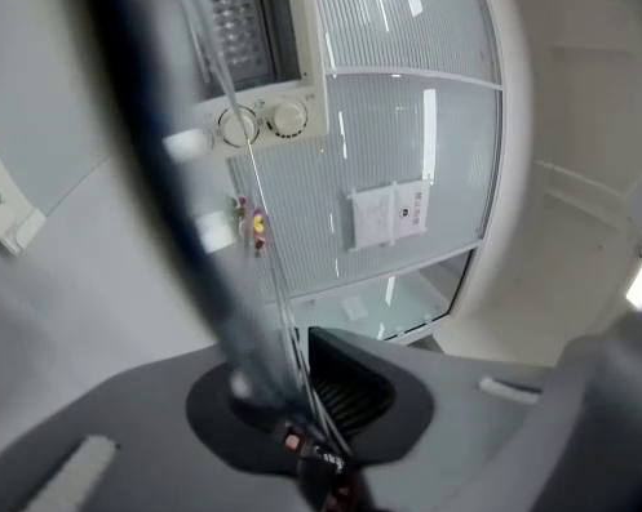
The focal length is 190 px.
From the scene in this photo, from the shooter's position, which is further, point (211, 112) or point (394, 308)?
point (394, 308)

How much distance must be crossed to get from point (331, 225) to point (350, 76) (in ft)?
2.13

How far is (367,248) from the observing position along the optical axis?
105.6cm

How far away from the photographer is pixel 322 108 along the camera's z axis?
20.4cm

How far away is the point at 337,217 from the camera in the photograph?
910mm

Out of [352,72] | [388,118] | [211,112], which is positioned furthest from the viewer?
[388,118]

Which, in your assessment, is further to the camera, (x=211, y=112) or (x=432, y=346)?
(x=432, y=346)

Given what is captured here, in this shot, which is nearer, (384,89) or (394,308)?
(384,89)

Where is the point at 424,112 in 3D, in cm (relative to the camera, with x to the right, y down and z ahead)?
(49.8, -64.3, 71.2)

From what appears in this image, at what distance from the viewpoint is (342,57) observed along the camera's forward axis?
0.52 m

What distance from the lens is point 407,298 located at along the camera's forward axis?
2.00 m

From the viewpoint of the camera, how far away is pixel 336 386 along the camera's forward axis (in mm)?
90

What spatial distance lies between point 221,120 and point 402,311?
210.1 cm

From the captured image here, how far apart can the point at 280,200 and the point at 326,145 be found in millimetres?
301

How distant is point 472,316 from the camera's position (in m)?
1.98

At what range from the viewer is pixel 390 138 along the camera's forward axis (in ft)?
2.46

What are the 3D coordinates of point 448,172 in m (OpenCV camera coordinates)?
(0.711, -0.438, 0.917)

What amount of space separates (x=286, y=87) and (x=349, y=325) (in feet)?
6.42

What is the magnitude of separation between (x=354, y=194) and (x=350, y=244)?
0.891ft

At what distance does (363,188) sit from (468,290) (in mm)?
1594

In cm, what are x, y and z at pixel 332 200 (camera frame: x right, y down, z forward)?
(5.5, -25.1, 85.5)

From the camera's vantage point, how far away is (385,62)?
55.4 centimetres

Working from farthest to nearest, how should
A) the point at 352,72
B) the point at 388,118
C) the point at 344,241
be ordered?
the point at 344,241 > the point at 388,118 > the point at 352,72
